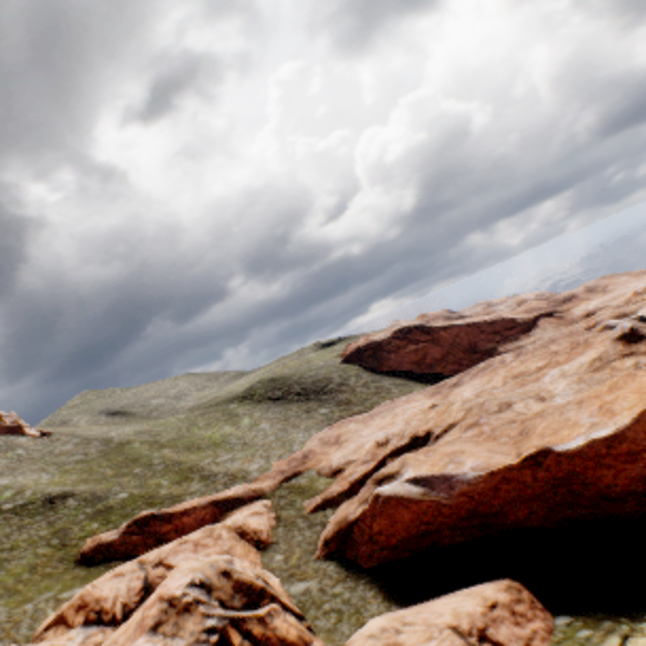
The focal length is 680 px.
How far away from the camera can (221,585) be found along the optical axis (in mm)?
41160

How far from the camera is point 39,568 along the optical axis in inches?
2196

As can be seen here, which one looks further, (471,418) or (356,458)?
(356,458)

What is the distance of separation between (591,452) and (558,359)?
91.4ft

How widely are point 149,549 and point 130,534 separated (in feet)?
7.45

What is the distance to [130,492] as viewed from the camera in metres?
67.9

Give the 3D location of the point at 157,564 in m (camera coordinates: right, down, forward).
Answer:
(-12.83, 18.75, 49.79)

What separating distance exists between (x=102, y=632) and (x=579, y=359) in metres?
50.5

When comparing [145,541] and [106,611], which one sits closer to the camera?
[106,611]

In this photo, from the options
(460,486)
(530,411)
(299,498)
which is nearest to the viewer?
(460,486)

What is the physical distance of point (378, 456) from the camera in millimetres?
61329

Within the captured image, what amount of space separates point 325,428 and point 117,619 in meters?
35.8

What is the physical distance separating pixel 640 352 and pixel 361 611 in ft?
116

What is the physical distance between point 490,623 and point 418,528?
35.9 feet

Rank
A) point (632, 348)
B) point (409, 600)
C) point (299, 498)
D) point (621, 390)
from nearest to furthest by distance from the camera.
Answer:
point (409, 600), point (621, 390), point (299, 498), point (632, 348)

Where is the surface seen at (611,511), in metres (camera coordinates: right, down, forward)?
(19.06, 13.09, 48.64)

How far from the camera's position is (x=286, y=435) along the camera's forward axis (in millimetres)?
78196

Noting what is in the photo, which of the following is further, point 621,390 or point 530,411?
point 530,411

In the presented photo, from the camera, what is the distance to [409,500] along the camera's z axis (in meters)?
47.5

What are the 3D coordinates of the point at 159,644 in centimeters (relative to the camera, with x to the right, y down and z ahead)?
(-924, 1823, 3618)

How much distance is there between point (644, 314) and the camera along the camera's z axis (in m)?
73.7

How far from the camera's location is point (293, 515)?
191 ft

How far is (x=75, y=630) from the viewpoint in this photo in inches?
1710
